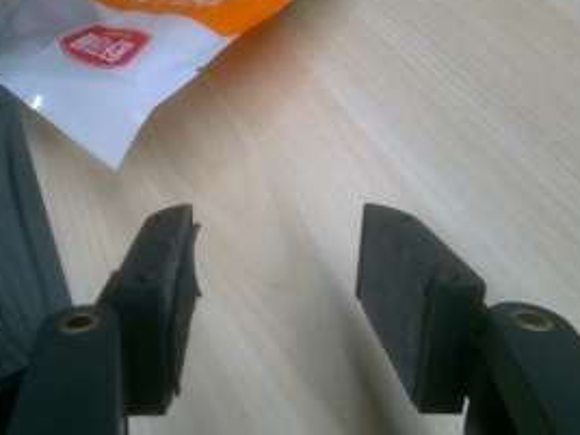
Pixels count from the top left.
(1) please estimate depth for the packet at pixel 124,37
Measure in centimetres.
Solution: 16.6 centimetres
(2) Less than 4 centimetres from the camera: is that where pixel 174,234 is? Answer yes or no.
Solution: no
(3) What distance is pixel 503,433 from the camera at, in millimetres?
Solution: 66 millimetres
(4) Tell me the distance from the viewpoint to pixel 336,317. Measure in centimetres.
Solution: 13.4 centimetres
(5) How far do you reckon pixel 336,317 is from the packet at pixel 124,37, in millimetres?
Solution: 124 millimetres
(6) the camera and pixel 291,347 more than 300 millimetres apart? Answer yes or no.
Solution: no
